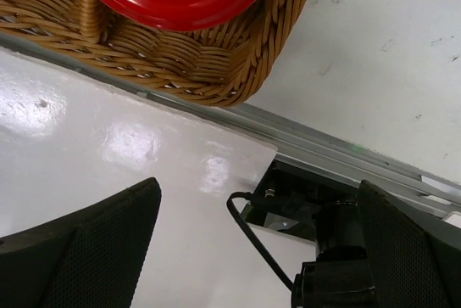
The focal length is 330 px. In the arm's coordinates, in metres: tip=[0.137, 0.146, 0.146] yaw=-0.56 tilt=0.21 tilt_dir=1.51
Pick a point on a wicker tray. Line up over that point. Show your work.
Wicker tray: pixel (217, 65)
Going straight down, the gripper lands at: (282, 54)
Gap right in the picture ≈ -0.041 m
Gap up in the picture ≈ 0.006 m (as if seen from straight overhead; perspective puts the point's pixel below the landing spot)
Picture right, in the arm's axes = (cos(yaw), sin(yaw)) = (cos(-0.56), sin(-0.56)) = (0.847, -0.531)
Picture up, in the arm's axes = (-sin(yaw), cos(yaw)) = (0.531, 0.847)
Move = gap right * picture right + gap up * picture up = -0.041 * (0.847, -0.531) + 0.006 * (0.531, 0.847) = (-0.032, 0.027) m
Target = tip + move = (0.137, 0.146) + (-0.032, 0.027) = (0.105, 0.173) m
Length of the move = sqrt((-0.032)^2 + 0.027^2) = 0.042 m
Lined up before the move (within 0.02 m)? 0.042 >= 0.02, so no
